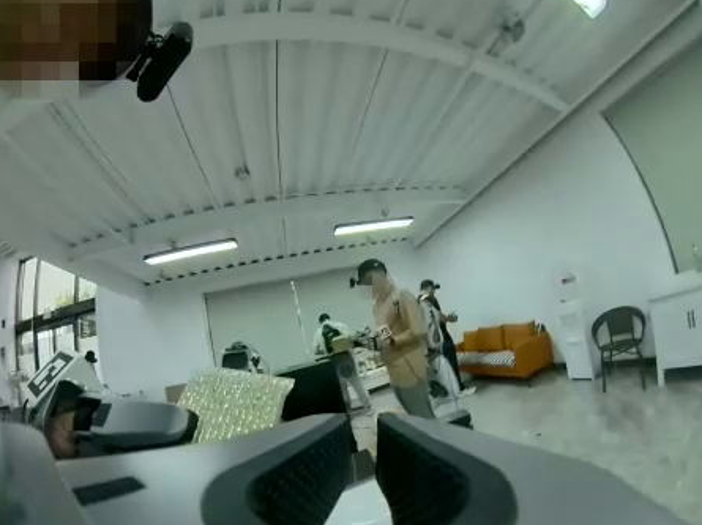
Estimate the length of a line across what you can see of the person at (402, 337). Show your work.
Actual size ≈ 35.4 cm
Edge pixels: (374, 345), (426, 331)
Size in the image = sqrt((426 - 374)^2 + (345 - 331)^2) = 54 px
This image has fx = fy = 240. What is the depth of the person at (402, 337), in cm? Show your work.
Distance from the camera = focal length * actual size / size in the image = 240 * 35.4 / 54 = 157.3 cm
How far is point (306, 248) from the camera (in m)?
4.590
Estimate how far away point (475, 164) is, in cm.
294.0
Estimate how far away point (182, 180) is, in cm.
190.2
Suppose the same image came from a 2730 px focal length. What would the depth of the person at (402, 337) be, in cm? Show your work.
Distance from the camera = focal length * actual size / size in the image = 2730 * 35.4 / 54 = 1789.7 cm
